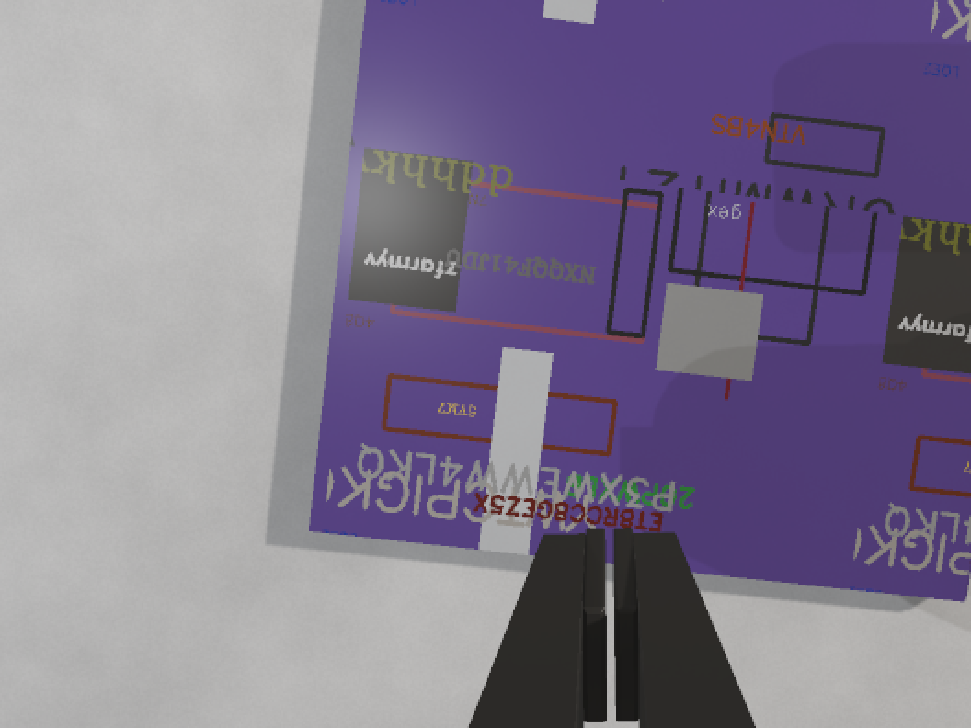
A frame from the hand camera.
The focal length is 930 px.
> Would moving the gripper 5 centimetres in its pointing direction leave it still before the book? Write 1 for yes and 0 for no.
1
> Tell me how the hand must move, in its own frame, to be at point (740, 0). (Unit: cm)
right by 3.2, up by 8.2 and forward by 12.3
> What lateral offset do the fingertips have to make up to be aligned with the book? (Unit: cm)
right by 2.2
